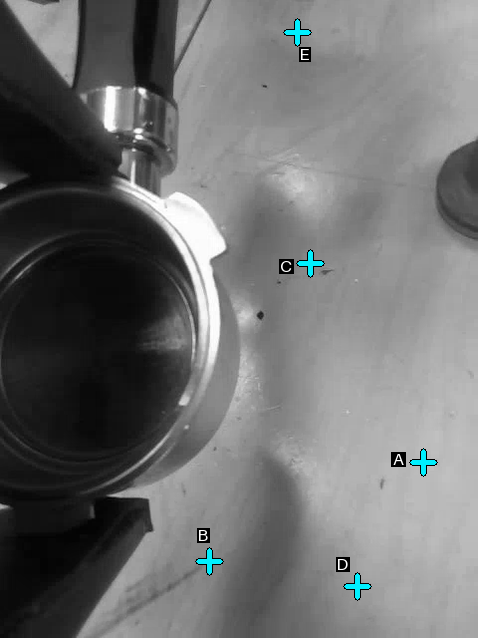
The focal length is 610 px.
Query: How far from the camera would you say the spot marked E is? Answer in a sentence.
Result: The camera sees the spot marked E at a depth of 0.354 m.
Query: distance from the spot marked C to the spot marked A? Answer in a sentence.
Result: The spot marked C and the spot marked A are 0.106 m apart.
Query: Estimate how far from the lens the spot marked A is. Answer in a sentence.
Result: The camera depth at the spot marked A is 0.259 m.
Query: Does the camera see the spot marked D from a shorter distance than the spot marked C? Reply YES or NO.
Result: YES
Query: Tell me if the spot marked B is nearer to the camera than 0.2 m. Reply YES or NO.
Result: NO
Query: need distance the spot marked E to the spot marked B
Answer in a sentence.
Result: Taking depth into account, the spot marked E and the spot marked B are 0.289 m apart.
